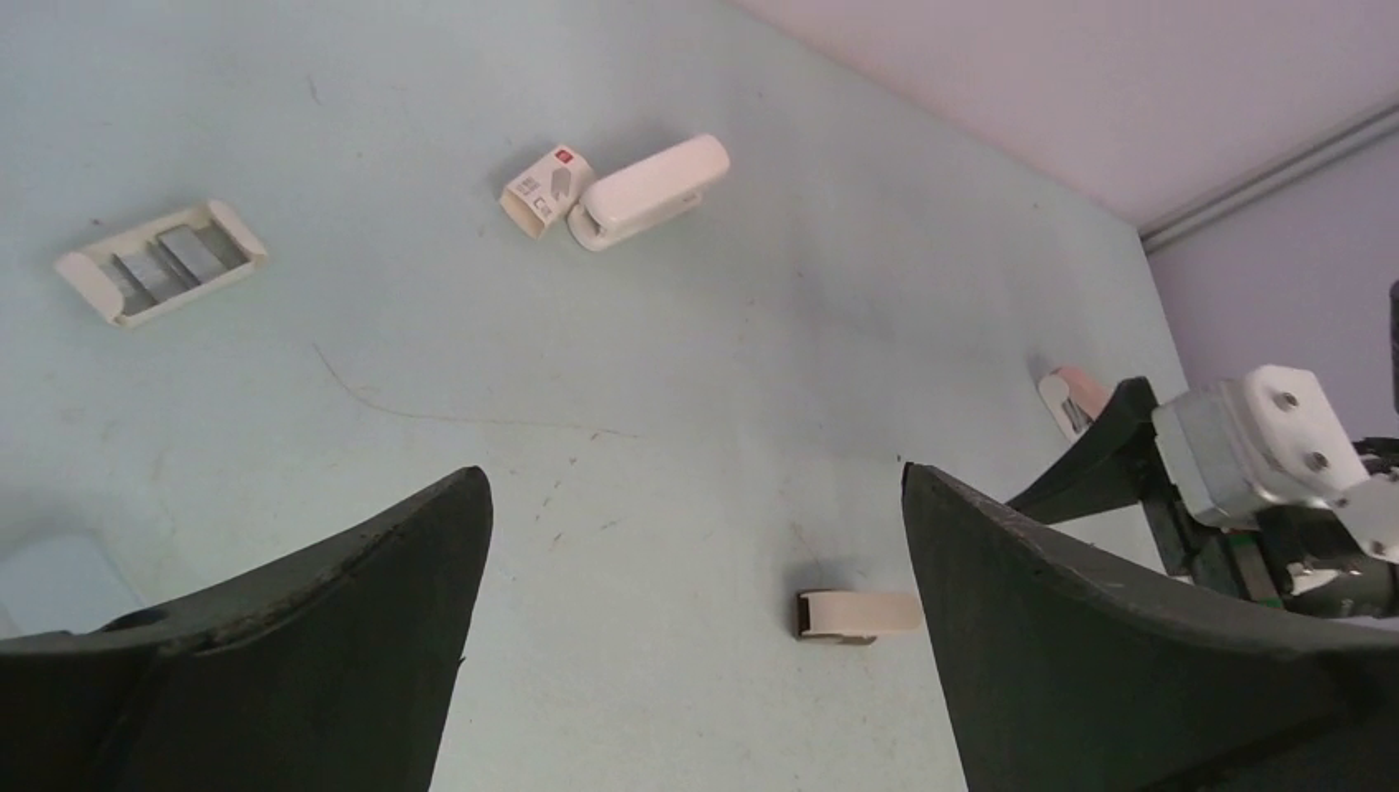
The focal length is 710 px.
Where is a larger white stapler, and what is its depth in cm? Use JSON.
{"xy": [652, 188], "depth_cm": 40.4}
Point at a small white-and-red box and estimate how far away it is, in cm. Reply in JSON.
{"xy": [546, 185], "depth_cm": 39.4}
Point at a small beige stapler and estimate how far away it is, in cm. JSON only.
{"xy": [860, 616], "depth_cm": 41.1}
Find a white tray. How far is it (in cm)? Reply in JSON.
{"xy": [101, 281], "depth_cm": 26.7}
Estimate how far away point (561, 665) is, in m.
0.326
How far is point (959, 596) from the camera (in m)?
0.118
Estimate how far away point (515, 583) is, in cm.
32.8
